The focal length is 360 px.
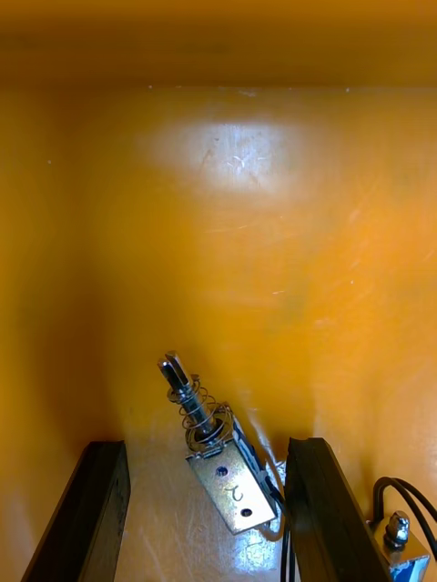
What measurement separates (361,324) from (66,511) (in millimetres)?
84

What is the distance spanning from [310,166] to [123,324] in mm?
60

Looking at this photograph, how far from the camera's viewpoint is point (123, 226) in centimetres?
8.5

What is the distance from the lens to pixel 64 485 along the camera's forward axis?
100 mm

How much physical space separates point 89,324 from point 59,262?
0.017 meters

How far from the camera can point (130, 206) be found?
8.4 centimetres

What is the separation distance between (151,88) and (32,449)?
9.7cm

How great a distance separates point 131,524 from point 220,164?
0.106 m

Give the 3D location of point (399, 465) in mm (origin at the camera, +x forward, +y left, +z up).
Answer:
(111, -59, -57)

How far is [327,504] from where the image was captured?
0.077 metres

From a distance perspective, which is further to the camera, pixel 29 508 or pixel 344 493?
pixel 29 508

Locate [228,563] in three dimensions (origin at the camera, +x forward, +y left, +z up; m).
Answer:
(0.114, -0.006, -0.091)

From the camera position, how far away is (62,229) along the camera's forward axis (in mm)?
83

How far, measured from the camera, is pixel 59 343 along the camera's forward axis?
0.295 feet

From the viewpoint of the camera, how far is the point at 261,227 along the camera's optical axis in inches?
3.47

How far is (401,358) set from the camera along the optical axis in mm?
102

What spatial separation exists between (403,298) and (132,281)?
0.238ft

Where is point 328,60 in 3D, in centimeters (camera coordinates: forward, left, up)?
(7.3, -2.4, 4.6)

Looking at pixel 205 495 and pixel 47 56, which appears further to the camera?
pixel 205 495

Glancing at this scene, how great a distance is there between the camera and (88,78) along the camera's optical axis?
0.247 ft

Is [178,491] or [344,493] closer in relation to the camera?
[344,493]
